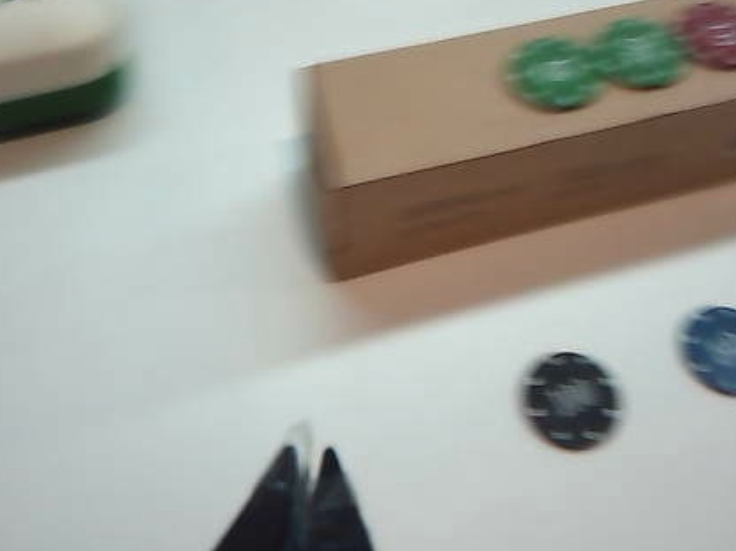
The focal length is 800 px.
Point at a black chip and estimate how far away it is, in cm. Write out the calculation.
Pixel: (571, 398)
Edge pixels: (531, 428), (608, 377)
Size in pixels = sqrt((608 - 531)^2 + (428 - 377)^2) = 92 px
Real size ≈ 3.8 cm
Distance = focal length * real size / size in pixels = 800 * 3.8 / 92 = 33.0 cm
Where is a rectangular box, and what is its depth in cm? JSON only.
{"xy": [597, 150], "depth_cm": 32.6}
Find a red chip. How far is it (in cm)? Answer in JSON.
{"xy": [724, 32], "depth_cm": 34.4}
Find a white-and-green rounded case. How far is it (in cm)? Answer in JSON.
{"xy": [13, 32], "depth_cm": 34.3}
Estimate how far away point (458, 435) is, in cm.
30.8
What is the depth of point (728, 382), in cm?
32.3
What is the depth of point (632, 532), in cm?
29.0
